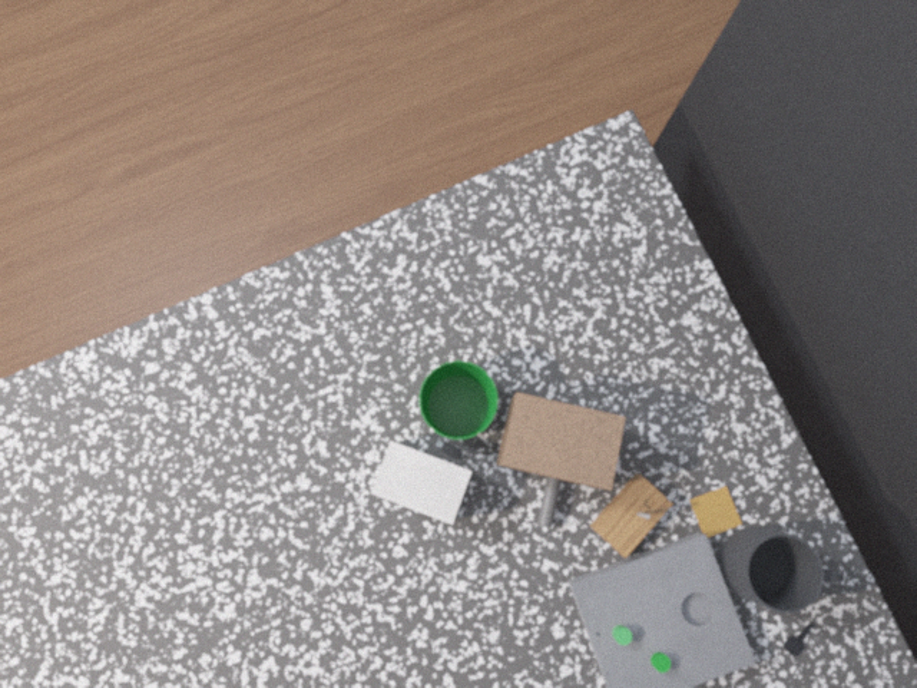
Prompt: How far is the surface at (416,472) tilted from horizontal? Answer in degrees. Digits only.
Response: 0

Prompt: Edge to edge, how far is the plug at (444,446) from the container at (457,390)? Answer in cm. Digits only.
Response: 0.8

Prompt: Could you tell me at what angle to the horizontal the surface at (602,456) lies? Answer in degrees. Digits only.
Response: 0

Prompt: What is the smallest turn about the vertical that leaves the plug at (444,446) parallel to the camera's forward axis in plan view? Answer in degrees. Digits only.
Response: 62

